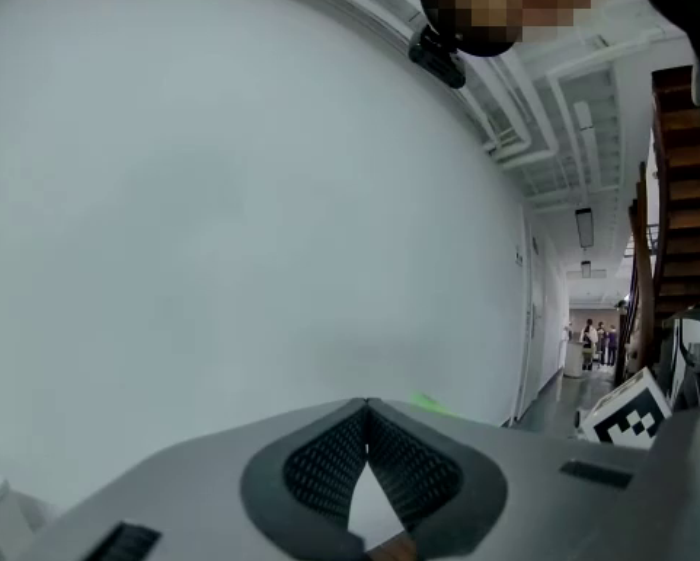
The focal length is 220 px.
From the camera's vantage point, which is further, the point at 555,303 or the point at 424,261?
the point at 555,303

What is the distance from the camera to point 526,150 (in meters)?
1.40

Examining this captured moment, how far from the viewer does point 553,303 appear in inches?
105.01

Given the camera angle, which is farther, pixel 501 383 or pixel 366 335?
pixel 501 383

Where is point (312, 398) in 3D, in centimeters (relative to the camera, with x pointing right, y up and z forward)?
(-11.1, -33.6, 57.4)

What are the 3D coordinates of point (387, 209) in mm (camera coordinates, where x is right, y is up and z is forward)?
(139, 267, 791)

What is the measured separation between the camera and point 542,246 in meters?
2.27

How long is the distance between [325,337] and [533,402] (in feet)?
9.51

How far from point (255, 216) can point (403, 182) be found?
610mm

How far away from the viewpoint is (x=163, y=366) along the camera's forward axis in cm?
38.9

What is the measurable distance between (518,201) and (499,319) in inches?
54.18

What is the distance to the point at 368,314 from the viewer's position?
704 mm

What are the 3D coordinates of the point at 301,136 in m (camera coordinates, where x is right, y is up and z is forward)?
(-0.153, 0.454, 0.621)

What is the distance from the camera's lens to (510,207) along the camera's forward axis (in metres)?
1.64

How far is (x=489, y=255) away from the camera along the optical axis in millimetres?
1270

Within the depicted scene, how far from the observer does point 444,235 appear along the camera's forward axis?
3.225 ft

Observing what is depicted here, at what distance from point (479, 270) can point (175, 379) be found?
1422 millimetres

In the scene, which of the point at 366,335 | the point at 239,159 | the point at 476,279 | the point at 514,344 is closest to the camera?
the point at 239,159

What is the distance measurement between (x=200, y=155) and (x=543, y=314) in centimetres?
330.8

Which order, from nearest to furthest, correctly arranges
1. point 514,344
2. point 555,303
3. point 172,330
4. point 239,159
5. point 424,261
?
1. point 172,330
2. point 239,159
3. point 424,261
4. point 514,344
5. point 555,303

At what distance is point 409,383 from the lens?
2.582 ft

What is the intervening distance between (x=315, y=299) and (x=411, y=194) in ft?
1.99
